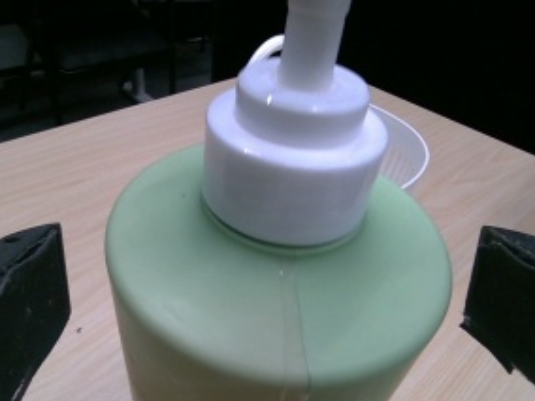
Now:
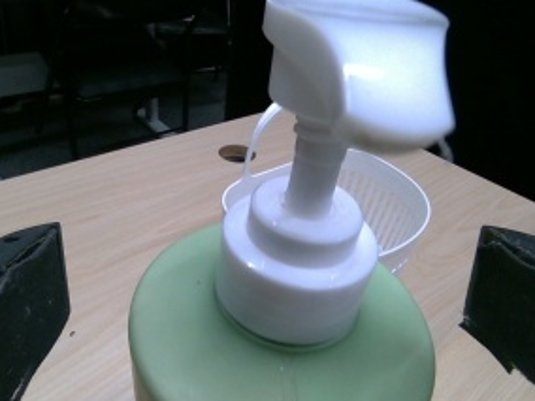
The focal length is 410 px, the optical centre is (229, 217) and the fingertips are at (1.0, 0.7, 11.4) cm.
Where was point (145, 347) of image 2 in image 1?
[123, 264]
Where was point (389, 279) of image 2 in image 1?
[395, 191]
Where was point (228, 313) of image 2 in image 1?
[219, 219]
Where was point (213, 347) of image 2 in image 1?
[203, 256]
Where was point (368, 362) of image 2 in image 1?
[375, 268]
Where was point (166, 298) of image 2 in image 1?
[149, 211]
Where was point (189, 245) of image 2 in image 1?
[172, 163]
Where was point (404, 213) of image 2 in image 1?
[401, 162]
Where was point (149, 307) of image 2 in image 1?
[128, 223]
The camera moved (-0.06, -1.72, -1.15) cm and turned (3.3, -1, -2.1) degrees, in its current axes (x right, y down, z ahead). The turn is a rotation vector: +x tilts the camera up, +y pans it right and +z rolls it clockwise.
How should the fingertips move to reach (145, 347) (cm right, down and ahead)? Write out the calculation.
In image 1: (123, 264)
Lens distortion: small
Corrected for the turn = (123, 264) rotated by (-3.3, 1, 2.1) degrees = (128, 284)
Disparity in y = 284 - 347 = -63 px
Pixels from centre = 284 - 217 = 67 px
Depth = (focal length * move down - pixels from centre * move ahead) / disparity = (410 * (-1.72) - 67 * (-1.15)) / (-63) = (-705.2 - (-77.05)) / (-63) = -628.15 / (-63) = 10.0 cm
Right of the camera = (x - centre x) * depth / focal length = (145 - 229) * 10.0 / 410 = -2.0 cm
Down from the camera = (y - centre y) * depth / focal length = (347 - 217) * 10.0 / 410 = 3.2 cm
Offset = (right, down, depth) - fingertips = (-2.0, 3.2, 10.0) - (1.0, 0.7, 11.4) = (-3.0, 2.5, -1.4) cm
Between the fingers? no
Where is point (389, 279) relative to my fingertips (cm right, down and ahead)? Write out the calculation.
In image 1: (395, 191)
Lens distortion: small
Corrected for the turn = (395, 191) rotated by (-3.3, 1, 2.1) degrees = (404, 221)
Disparity in y = 221 - 279 = -58 px
Pixels from centre = 221 - 217 = 4 px
Depth = (focal length * move down - pixels from centre * move ahead) / disparity = (410 * (-1.72) - 4 * (-1.15)) / (-58) = (-705.2 - (-4.6)) / (-58) = -700.6 / (-58) = 12.1 cm
Right of the camera = (x - centre x) * depth / focal length = (389 - 229) * 12.1 / 410 = 4.7 cm
Down from the camera = (y - centre y) * depth / focal length = (279 - 217) * 12.1 / 410 = 1.8 cm
Offset = (right, down, depth) - fingertips = (4.7, 1.8, 12.1) - (1.0, 0.7, 11.4) = (3.7, 1.1, 0.7) cm
Between the fingers? maybe
